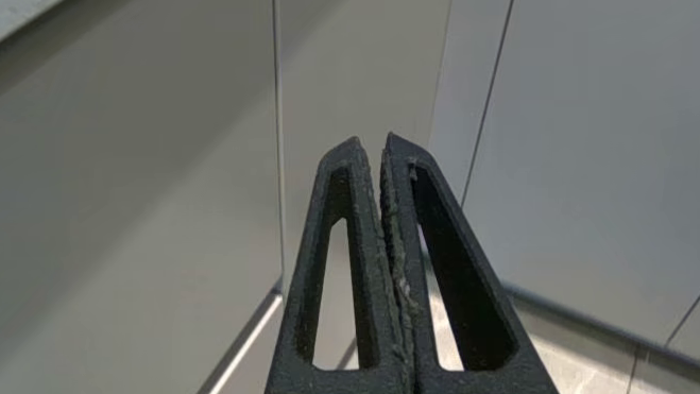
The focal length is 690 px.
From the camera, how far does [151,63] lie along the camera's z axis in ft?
1.054

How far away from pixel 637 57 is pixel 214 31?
0.523 m

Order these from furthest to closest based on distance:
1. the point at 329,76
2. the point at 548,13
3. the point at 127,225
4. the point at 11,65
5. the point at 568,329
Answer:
the point at 568,329
the point at 548,13
the point at 329,76
the point at 127,225
the point at 11,65

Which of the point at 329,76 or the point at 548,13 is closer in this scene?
the point at 329,76

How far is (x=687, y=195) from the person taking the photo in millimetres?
811

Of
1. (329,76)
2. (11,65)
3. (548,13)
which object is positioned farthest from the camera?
(548,13)

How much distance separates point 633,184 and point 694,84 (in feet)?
0.507

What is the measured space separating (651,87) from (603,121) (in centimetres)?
6.9

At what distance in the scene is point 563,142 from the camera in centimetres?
83.9

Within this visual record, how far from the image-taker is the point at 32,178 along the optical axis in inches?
11.05

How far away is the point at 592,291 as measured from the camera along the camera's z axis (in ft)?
3.240

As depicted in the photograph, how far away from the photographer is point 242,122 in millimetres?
424

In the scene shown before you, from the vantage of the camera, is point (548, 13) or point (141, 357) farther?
point (548, 13)

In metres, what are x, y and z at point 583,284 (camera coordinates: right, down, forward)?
(0.324, 0.122, 0.985)

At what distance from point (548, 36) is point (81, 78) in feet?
1.917

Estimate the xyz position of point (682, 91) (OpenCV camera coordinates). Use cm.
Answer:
(34.2, -10.9, 72.8)

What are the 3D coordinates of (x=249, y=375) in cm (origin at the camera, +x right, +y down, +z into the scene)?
(-9.1, 15.6, 60.3)

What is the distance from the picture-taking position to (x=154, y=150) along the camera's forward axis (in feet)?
1.153

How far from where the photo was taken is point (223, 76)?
1.259 ft

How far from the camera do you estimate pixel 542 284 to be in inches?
40.41

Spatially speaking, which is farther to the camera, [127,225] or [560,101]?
[560,101]

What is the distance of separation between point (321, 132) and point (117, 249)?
0.227 metres

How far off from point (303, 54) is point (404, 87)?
23.1 centimetres
